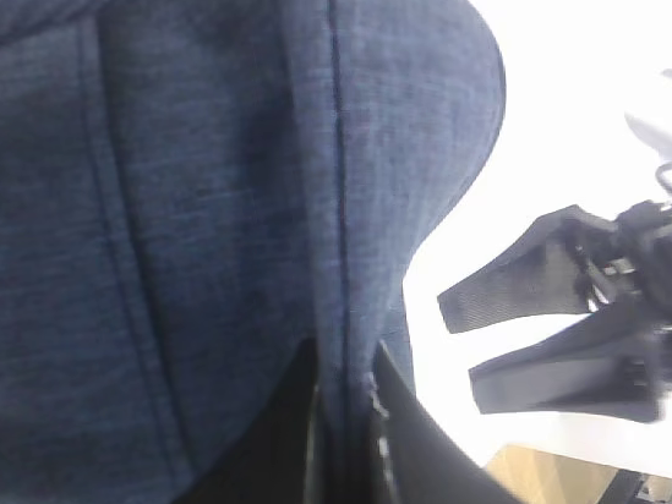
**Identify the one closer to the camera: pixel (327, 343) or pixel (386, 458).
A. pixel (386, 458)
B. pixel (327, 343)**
A

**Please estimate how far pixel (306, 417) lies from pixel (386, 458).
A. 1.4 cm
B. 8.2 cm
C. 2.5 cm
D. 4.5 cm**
A

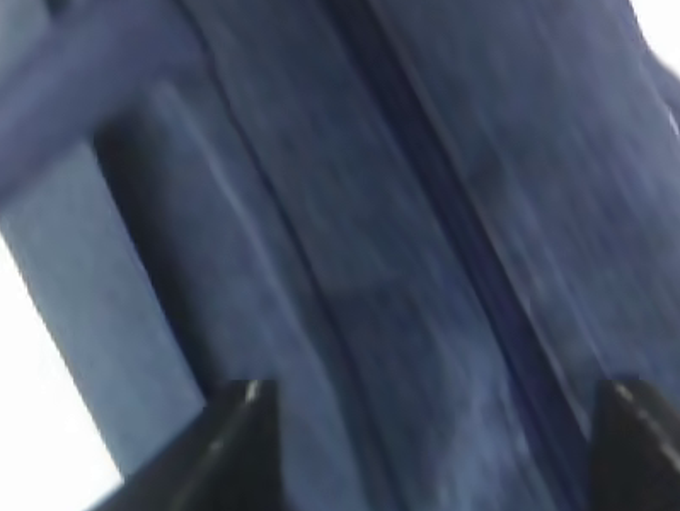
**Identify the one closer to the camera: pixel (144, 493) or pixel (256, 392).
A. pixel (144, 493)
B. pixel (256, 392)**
A

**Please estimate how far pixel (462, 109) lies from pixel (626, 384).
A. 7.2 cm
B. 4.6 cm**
B

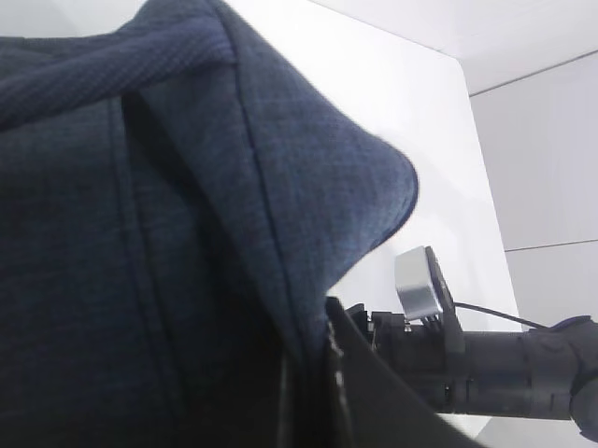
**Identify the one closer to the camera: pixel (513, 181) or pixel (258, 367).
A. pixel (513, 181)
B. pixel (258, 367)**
B

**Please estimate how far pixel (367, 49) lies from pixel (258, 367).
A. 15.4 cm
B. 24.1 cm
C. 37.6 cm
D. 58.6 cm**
D

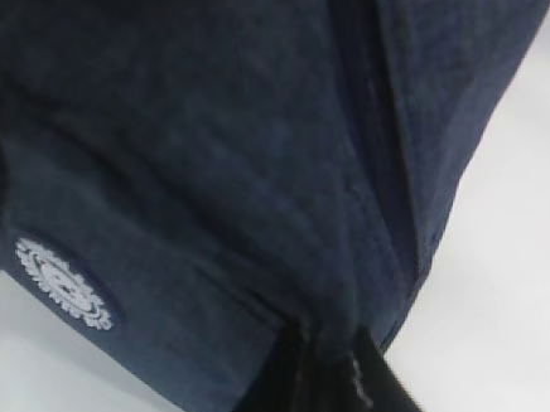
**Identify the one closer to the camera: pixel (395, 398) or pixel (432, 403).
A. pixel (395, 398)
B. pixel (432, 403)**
A

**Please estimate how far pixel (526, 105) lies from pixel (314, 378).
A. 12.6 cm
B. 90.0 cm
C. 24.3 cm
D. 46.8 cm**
C

